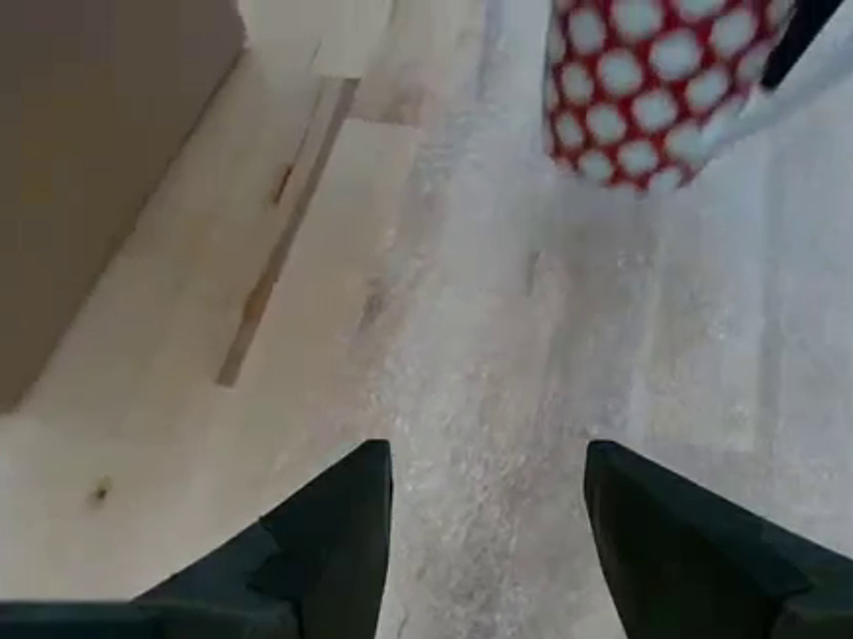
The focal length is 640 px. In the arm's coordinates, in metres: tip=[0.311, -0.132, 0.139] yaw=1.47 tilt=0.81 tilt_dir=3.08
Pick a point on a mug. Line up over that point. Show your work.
Mug: pixel (657, 61)
Spot straight below the gripper: (479, 579)
Error right in the image: about 0.060 m
Error up in the image: about 0.144 m
Image right, in the arm's axes = (cos(yaw), sin(yaw)) = (cos(1.47), sin(1.47)) = (0.101, 0.995)
Image up, in the arm's axes = (-sin(yaw), cos(yaw)) = (-0.995, 0.101)
Move = error right * image right + error up * image up = 0.060 * (0.101, 0.995) + 0.144 * (-0.995, 0.101) = (-0.137, 0.074) m
Goal = tip + move = (0.311, -0.132) + (-0.137, 0.074) = (0.174, -0.058) m
Length of the move = sqrt((-0.137)^2 + 0.074^2) = 0.156 m
Already lined up (within 0.02 m)? 0.156 >= 0.02, so no
